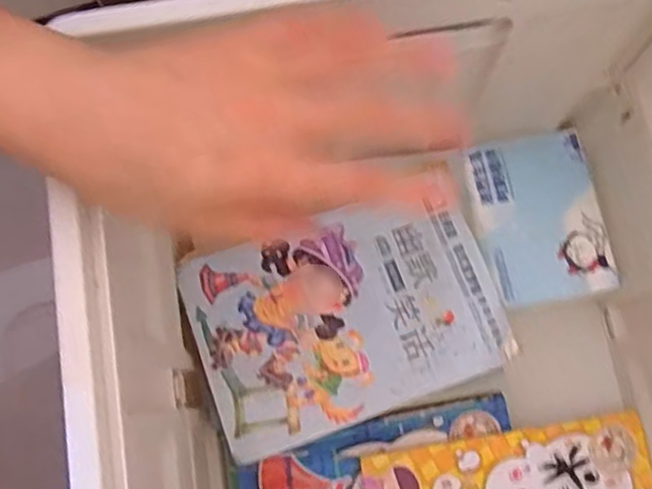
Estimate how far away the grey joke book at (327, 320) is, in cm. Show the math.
Edges: (203, 368), (484, 265)
Real span ~ 20.6 cm
Span in pixels = sqrt((484 - 203)**2 + (368 - 265)**2) = 299 px
Focal length ~ 690 px
Depth = focal length * real span / span in pixels = 690 * 20.6 / 299 = 47.5 cm
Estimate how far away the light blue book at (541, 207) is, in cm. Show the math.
Edges: (517, 139), (557, 300)
Real span ~ 12.4 cm
Span in pixels = sqrt((557 - 517)**2 + (300 - 139)**2) = 166 px
Depth = focal length * real span / span in pixels = 690 * 12.4 / 166 = 51.5 cm
